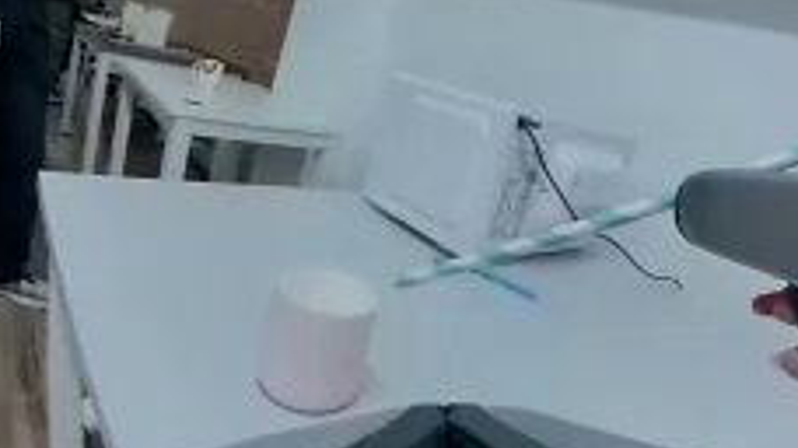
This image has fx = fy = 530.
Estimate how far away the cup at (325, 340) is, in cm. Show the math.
Physical size: about 7.8 cm
Opposite edges: (264, 333), (369, 346)
Size in pixels = sqrt((369 - 264)^2 + (346 - 333)^2) = 106 px
Depth = focal length * physical size / size in pixels = 530 * 7.8 / 106 = 39.0 cm
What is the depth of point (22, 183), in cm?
127.7
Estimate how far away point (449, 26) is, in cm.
173.0
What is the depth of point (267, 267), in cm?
60.5
